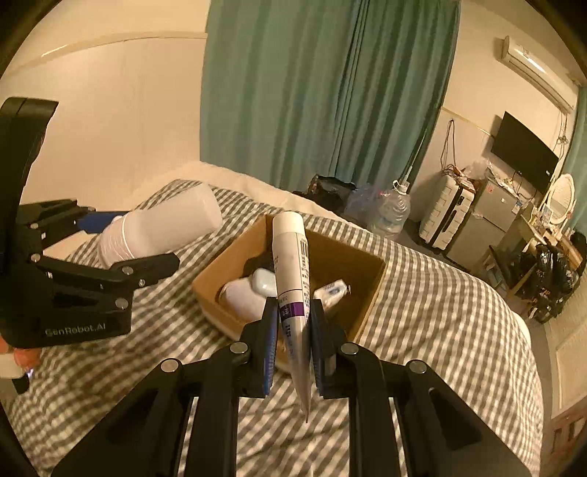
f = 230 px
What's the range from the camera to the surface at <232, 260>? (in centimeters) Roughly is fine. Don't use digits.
thirty-five centimetres
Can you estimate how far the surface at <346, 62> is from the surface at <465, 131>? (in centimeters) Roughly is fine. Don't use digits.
one hundred twenty-one centimetres
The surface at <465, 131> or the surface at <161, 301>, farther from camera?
the surface at <465, 131>
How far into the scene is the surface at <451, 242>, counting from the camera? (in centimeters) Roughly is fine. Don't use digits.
one hundred fifty-eight centimetres
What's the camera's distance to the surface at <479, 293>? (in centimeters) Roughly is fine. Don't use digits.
thirty centimetres
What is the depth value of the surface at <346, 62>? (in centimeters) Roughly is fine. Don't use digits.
one hundred forty-two centimetres
